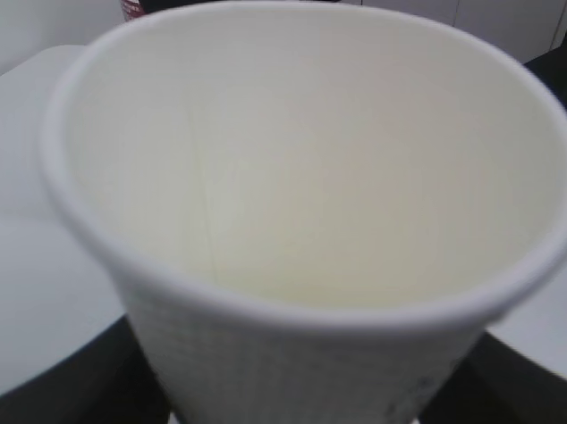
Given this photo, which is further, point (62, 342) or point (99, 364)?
point (62, 342)

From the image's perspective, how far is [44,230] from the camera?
0.33 m

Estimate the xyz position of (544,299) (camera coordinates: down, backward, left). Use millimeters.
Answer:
(56, -284, -166)

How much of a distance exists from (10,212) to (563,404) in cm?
37.9

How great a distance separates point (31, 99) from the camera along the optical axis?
495mm

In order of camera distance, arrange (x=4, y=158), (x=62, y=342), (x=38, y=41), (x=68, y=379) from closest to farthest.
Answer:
(x=68, y=379)
(x=62, y=342)
(x=4, y=158)
(x=38, y=41)

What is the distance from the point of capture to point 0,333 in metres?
0.26

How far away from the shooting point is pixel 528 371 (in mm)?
73

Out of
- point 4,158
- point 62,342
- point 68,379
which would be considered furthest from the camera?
point 4,158

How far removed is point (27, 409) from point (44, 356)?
0.22m

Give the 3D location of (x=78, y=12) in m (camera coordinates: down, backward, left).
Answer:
(-0.284, -0.623, 0.292)

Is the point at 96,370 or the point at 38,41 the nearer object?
the point at 96,370

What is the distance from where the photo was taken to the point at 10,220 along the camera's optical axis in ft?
1.11

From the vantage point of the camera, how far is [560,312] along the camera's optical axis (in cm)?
27.6

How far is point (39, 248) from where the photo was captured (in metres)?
0.32

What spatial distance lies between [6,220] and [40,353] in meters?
0.14

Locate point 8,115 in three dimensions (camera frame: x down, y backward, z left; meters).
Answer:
(-0.102, -0.465, 0.289)

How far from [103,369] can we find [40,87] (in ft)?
1.77

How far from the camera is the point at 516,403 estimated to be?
0.07 meters

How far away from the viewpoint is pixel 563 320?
272 mm

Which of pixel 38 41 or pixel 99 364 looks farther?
pixel 38 41

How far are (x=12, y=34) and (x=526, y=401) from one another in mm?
659

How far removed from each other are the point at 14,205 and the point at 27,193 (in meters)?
0.02
